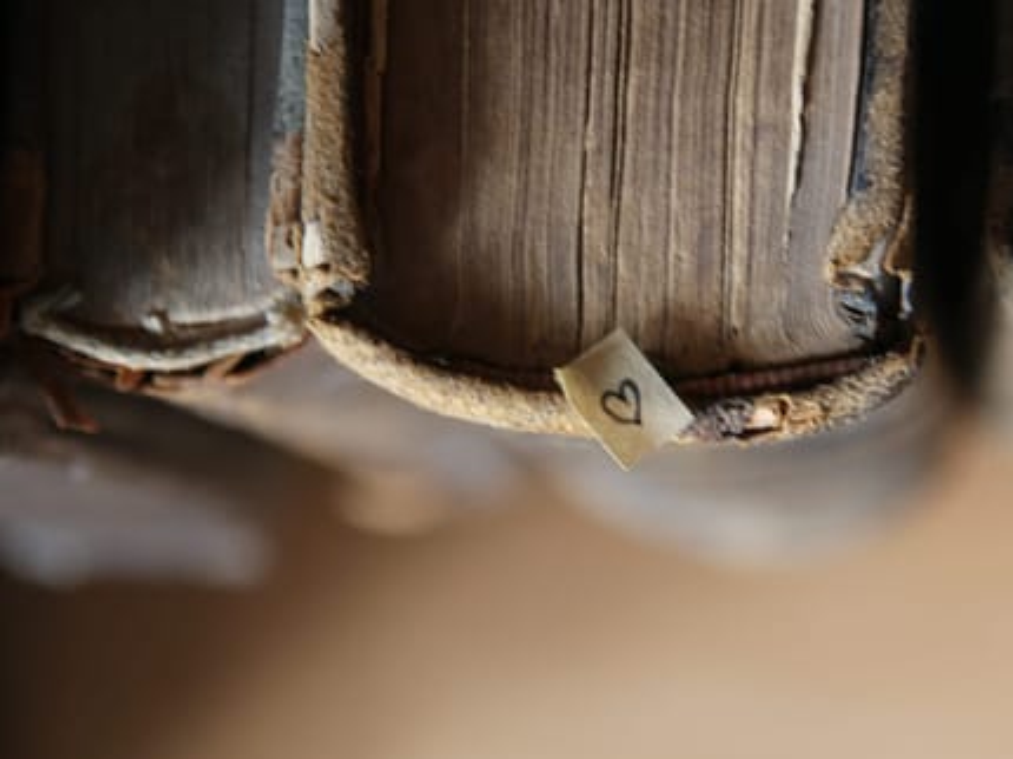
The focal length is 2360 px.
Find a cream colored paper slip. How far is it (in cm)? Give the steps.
Pixel: (623, 399)
Edge pixels: (583, 357), (665, 444)
Apparent span = √((665 − 583)² + (444 − 357)²) = 120 px
Real span ≈ 1.0 cm
Depth = focal length × real span / apparent span = 2360 × 1.0 / 120 = 19.7 cm
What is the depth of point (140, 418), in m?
0.246
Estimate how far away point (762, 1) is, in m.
0.201
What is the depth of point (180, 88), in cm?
21.3
